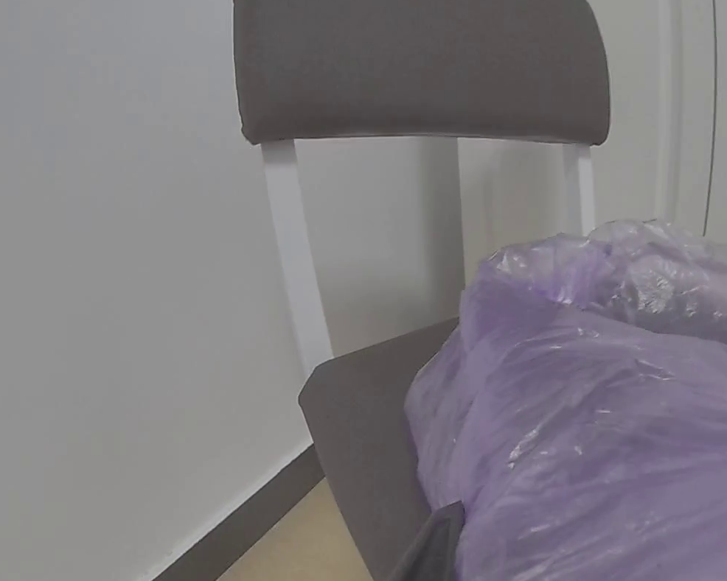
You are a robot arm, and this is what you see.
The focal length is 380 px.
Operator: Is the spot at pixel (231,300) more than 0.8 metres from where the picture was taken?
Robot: No.
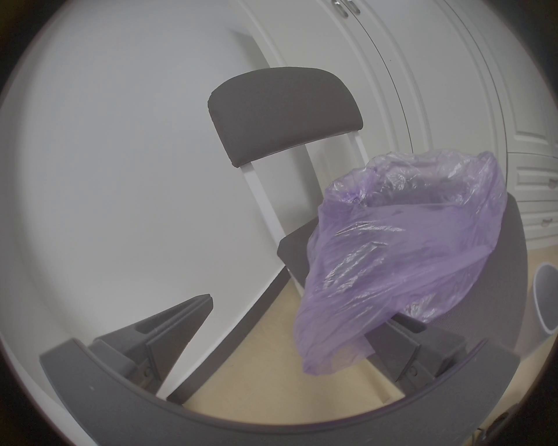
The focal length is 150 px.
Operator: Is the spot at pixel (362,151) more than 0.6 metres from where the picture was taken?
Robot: No.
